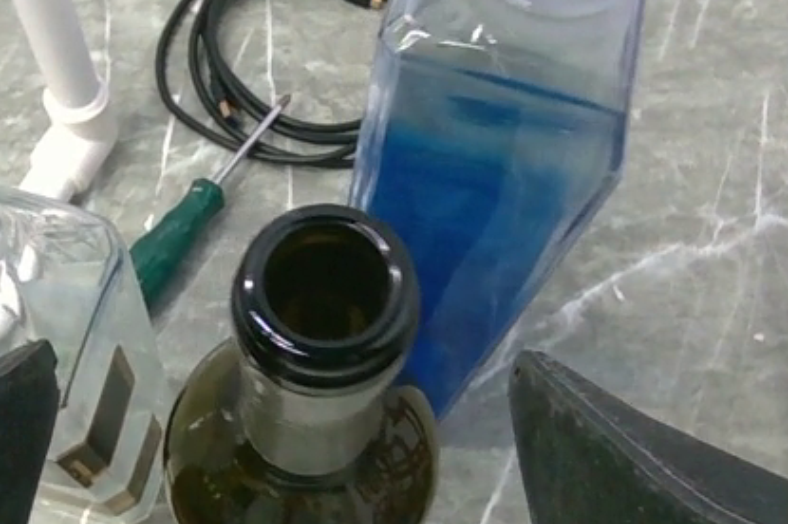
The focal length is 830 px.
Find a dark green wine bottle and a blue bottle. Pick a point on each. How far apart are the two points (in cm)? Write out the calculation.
Dark green wine bottle: at (299, 452), depth ≈ 17.0 cm
Blue bottle: at (506, 57), depth ≈ 16.1 cm
Gap across the image ≈ 8.9 cm
Depth gap = 17.0 - 16.1 = 0.9 cm
Total distance = √(gap across the image² + depth gap²) = √(8.9² + 0.9²) = 8.9 cm
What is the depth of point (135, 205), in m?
0.454
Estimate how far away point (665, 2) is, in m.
0.538
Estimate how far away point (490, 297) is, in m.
0.246
